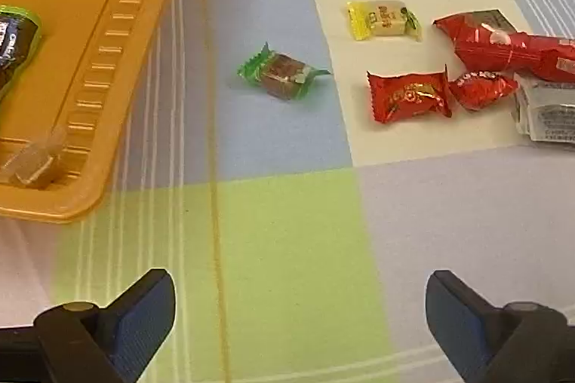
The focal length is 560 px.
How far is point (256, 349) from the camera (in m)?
0.228
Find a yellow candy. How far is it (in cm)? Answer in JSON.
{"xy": [384, 21], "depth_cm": 34.3}
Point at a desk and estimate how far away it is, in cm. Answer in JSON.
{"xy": [301, 240], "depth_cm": 26.1}
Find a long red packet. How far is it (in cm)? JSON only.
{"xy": [531, 47], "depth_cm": 31.4}
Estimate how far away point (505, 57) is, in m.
0.304
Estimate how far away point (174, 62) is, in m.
0.323
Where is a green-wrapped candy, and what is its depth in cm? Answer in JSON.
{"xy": [282, 70], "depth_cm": 30.6}
